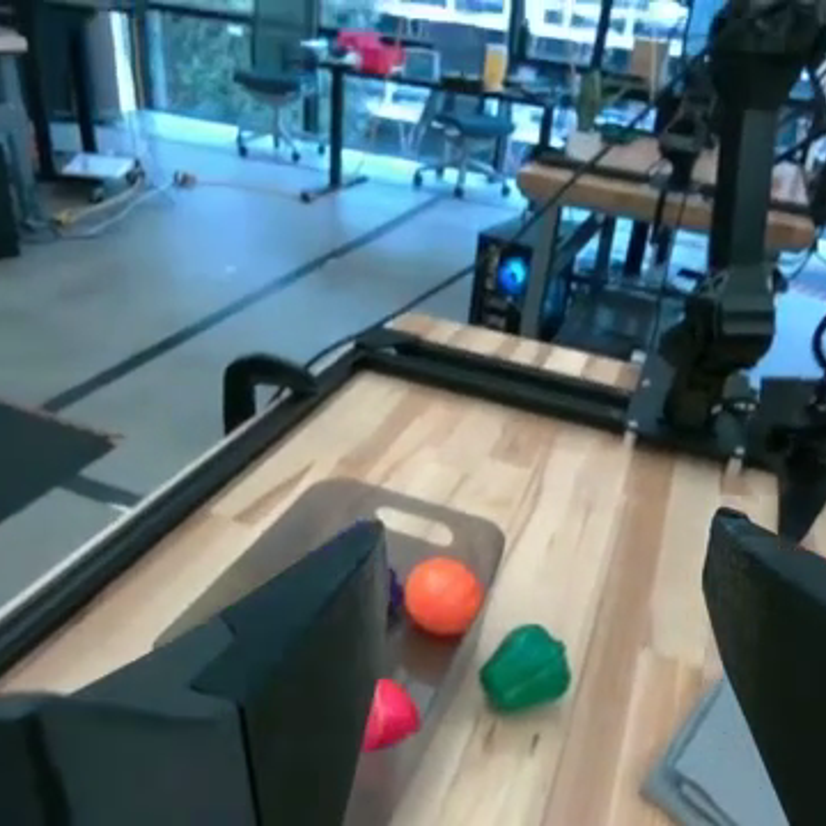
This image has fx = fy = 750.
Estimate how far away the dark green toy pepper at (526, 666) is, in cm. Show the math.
Actual span ~ 5.3 cm
Endpoints: (483, 681), (566, 653)
Span in the image = sqrt((566 - 483)**2 + (681 - 653)**2) = 88 px
Depth = focal length * actual span / span in the image = 750 * 5.3 / 88 = 45.2 cm
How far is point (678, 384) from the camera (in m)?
0.759
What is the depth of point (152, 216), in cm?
407.3
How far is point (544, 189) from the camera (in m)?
2.103
